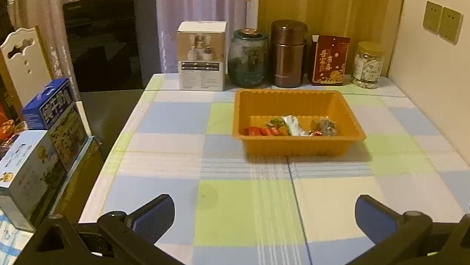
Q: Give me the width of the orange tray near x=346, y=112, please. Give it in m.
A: 0.276m
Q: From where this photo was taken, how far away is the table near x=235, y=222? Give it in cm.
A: 43.8cm
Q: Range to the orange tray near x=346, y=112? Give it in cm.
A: 63.1cm
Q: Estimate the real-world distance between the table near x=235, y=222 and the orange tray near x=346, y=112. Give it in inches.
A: 14.3in
